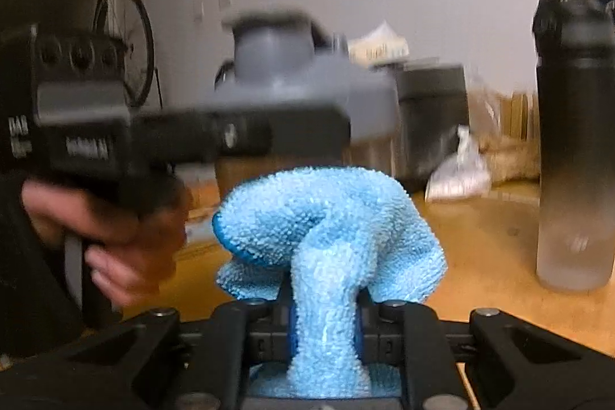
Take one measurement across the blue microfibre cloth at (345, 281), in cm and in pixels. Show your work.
Real size ≈ 6.9 cm
Endpoints: (223, 289), (442, 275)
Size in pixels = sqrt((442 - 223)^2 + (289 - 275)^2) = 219 px
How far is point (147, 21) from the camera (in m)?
1.908
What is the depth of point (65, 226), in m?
0.216
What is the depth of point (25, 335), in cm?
20.6
